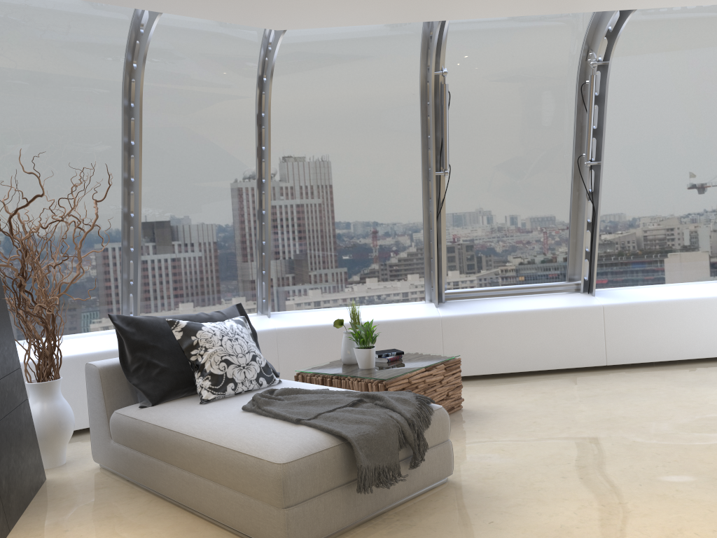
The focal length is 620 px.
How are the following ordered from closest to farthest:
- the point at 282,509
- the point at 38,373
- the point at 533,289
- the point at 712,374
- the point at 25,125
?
1. the point at 282,509
2. the point at 38,373
3. the point at 25,125
4. the point at 712,374
5. the point at 533,289

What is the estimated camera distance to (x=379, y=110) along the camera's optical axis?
5735 millimetres

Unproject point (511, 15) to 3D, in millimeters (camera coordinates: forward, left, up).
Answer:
(4456, -1098, 1822)

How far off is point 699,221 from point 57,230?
235 inches

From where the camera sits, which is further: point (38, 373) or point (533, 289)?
point (533, 289)

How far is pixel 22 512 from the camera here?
10.9 ft

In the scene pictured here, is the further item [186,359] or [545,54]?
[545,54]

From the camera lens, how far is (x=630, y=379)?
18.0 feet

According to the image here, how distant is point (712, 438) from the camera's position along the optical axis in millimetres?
3767

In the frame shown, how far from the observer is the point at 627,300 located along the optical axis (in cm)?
591

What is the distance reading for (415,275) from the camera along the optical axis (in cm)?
624

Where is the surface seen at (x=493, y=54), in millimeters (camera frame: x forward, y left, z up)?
(5557, -1206, 1914)

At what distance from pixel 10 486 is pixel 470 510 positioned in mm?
2315

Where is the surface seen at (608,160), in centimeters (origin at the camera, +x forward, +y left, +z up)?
(598, -241, 104)

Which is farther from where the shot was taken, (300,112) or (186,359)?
(300,112)

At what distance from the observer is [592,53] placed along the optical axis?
548cm

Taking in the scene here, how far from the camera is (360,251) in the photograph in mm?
6135

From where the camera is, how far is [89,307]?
5.31 m

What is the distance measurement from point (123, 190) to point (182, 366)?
201cm

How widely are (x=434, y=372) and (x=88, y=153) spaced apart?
3.22 meters

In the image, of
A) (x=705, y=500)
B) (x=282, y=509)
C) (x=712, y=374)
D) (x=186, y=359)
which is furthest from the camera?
(x=712, y=374)

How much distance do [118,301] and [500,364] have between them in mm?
3516

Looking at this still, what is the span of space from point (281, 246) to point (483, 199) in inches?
79.5
